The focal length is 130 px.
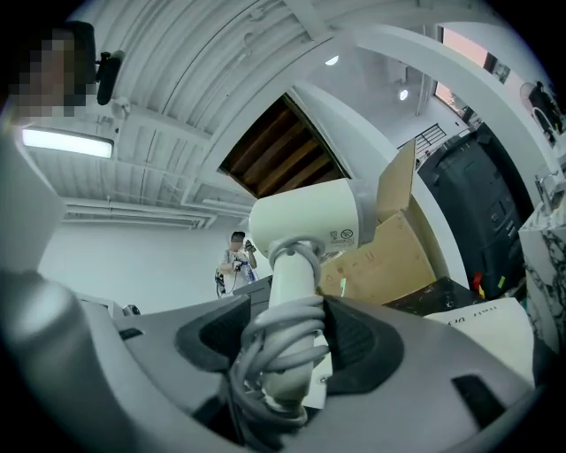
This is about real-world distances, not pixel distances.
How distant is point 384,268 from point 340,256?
0.533ft

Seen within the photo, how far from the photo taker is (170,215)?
174.0 cm

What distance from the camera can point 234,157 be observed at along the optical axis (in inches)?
66.70

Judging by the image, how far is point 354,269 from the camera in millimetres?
454

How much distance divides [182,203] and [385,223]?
7.610 feet

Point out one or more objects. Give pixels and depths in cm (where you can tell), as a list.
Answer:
- bag (477, 324)
- dryer (305, 222): 10.7 cm

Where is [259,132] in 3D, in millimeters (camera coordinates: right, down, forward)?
(-329, -1233, 1451)

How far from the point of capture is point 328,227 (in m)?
0.10

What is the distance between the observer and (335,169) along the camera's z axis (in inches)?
71.22

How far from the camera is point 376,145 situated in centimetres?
59.8

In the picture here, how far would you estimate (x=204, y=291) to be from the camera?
193.7cm

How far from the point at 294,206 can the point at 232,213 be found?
2.78 metres

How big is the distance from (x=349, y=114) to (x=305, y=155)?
0.99 m

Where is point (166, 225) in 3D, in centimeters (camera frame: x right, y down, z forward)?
(-199.4, -8.2, 180.7)

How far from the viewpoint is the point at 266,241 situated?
0.12 meters

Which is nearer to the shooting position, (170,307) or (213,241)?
(170,307)

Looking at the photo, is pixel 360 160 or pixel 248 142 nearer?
pixel 360 160

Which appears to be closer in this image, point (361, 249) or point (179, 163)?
point (361, 249)
